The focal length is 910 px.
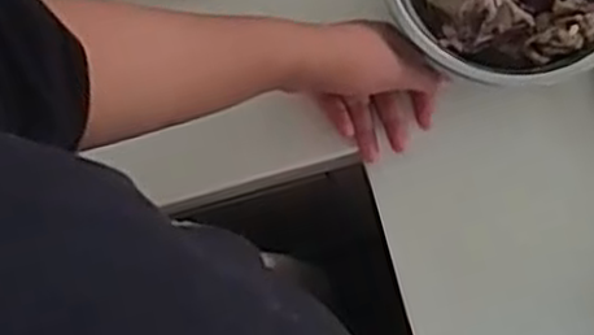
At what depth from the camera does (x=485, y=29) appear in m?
0.64

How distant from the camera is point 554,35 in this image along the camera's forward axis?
63.9 cm

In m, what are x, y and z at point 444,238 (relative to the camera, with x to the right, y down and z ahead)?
(0.112, 0.054, 0.690)

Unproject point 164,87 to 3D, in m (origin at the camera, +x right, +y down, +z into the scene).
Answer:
(-0.076, -0.047, 0.550)

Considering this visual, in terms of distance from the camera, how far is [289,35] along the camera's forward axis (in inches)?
23.69

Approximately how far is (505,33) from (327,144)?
15.5 centimetres

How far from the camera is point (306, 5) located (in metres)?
0.71

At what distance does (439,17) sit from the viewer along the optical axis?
680 millimetres

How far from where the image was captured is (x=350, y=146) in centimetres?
68.5

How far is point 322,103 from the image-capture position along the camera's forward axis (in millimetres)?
676

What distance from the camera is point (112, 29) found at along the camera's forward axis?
525mm

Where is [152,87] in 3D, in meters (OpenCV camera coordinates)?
(-0.082, -0.046, 0.545)

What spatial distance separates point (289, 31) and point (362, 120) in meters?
0.10

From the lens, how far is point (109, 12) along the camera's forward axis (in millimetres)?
525

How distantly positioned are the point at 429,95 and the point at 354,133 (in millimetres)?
62
